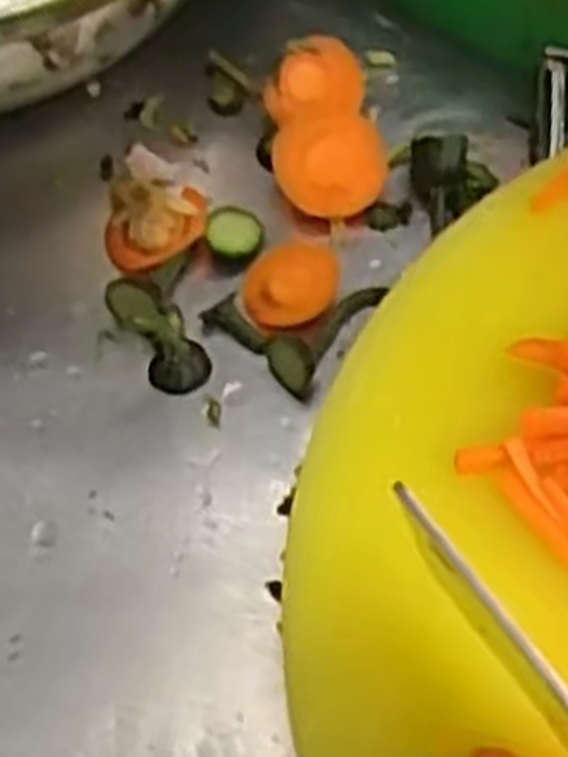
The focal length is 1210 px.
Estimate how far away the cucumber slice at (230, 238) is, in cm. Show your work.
Opposite edges: (204, 234), (265, 234)
Physical size: about 2.3 cm
Size in the image = 265 - 204 = 61 px
Depth = focal length * physical size / size in the image = 1210 * 2.3 / 61 = 45.6 cm
